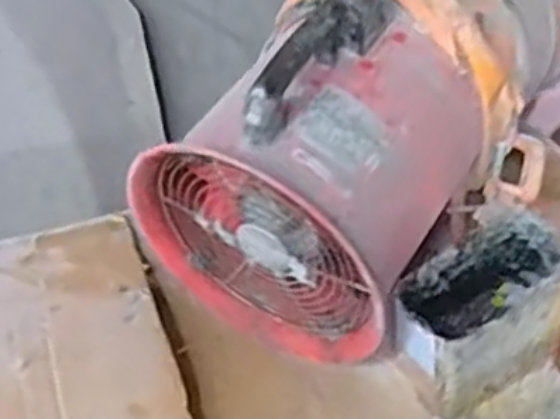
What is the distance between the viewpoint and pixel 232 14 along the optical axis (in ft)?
5.481

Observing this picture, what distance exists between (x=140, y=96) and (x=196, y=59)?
0.438 feet

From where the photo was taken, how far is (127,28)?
5.341 ft

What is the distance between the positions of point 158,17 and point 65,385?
1017 millimetres

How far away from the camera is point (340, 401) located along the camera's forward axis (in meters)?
0.873

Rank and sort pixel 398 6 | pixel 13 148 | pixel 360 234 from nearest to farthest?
pixel 360 234, pixel 398 6, pixel 13 148

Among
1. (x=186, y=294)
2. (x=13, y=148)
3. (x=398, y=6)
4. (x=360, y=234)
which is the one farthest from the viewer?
(x=13, y=148)

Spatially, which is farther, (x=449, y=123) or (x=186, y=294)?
(x=186, y=294)

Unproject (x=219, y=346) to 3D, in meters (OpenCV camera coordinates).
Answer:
(-0.067, 0.152, 0.950)

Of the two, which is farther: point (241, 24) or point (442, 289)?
point (241, 24)

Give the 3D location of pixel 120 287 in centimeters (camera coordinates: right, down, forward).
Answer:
(-17.5, 8.6, 95.5)

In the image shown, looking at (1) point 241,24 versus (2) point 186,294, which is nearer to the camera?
(2) point 186,294

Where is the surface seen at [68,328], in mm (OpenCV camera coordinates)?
(-223, 126, 919)

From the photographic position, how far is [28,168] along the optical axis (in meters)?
1.593

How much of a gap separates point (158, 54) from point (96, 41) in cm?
12.9

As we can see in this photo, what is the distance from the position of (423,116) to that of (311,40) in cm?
13.1

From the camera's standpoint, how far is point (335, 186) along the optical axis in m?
0.728

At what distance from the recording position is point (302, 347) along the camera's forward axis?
0.899m

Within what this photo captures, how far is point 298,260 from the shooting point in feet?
2.694

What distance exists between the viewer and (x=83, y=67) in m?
1.630

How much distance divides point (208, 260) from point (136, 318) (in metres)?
0.097

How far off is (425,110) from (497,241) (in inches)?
6.94

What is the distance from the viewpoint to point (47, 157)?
1.599 meters
